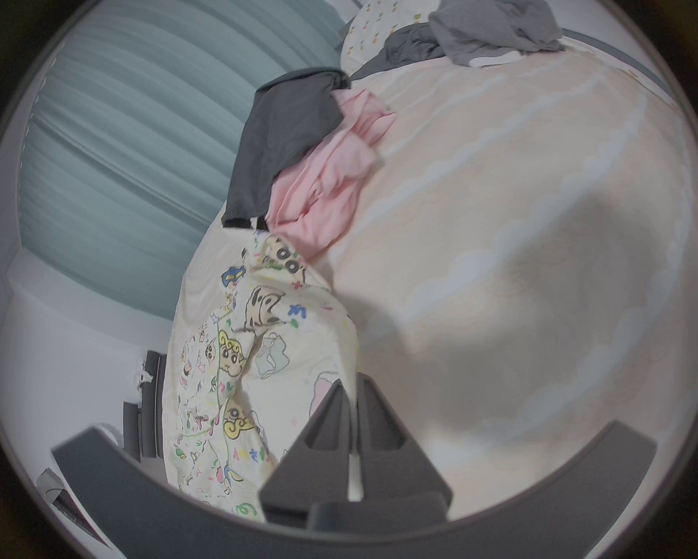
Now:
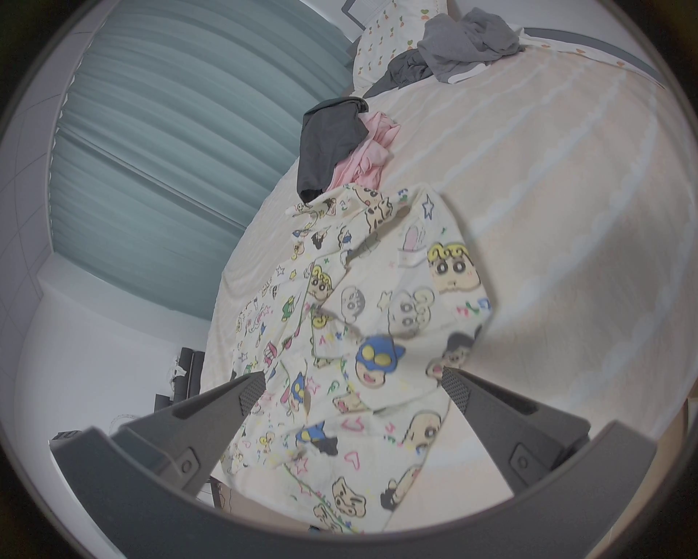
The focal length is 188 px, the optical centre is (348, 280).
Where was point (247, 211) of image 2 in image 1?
[213, 206]
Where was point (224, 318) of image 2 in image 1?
[178, 339]
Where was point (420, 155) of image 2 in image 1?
[439, 171]
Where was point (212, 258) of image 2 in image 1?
[176, 256]
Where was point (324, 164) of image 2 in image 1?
[267, 171]
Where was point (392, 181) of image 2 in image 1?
[380, 217]
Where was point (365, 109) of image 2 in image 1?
[346, 86]
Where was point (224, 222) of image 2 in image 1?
[188, 217]
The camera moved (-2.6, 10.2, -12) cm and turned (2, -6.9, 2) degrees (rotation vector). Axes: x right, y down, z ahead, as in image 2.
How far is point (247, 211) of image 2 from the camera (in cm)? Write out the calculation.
Match in image 1: (213, 206)
Lens distortion: too large to triangulate
Depth by eye ≈ 144.8 cm
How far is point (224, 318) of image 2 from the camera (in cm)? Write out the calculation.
Match in image 1: (178, 339)
Lens distortion: too large to triangulate
Depth by eye ≈ 75.2 cm
